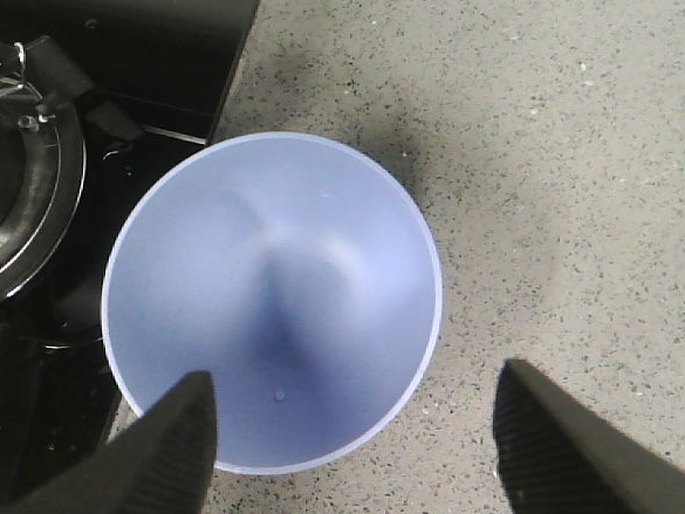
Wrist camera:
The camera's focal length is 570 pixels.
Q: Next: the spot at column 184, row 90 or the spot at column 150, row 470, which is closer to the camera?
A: The nearer one is the spot at column 150, row 470.
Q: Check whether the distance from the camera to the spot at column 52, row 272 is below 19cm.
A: Nope.
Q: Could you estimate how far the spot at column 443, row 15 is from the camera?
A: The spot at column 443, row 15 sits about 35.6cm away.
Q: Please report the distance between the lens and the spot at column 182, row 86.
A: Around 35.9cm.
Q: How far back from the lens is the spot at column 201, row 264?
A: The depth is 30.0cm.
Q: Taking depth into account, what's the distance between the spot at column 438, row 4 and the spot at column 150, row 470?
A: That's roughly 34.6cm.
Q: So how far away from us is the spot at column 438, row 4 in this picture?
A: The camera is 35.8cm from the spot at column 438, row 4.
